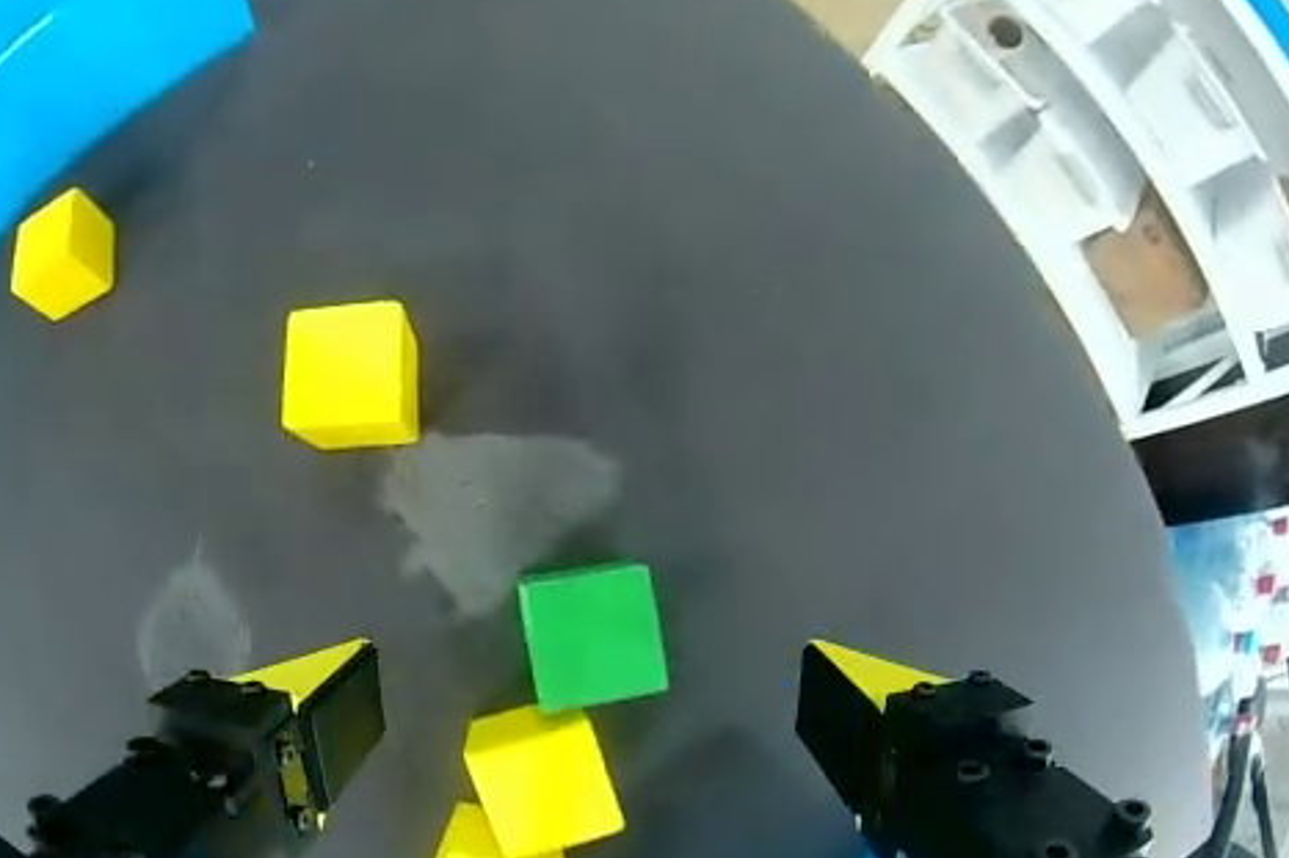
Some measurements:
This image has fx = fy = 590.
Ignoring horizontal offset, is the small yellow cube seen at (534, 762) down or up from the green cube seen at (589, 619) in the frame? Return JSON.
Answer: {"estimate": "down"}
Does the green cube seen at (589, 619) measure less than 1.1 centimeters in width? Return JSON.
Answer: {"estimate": false}
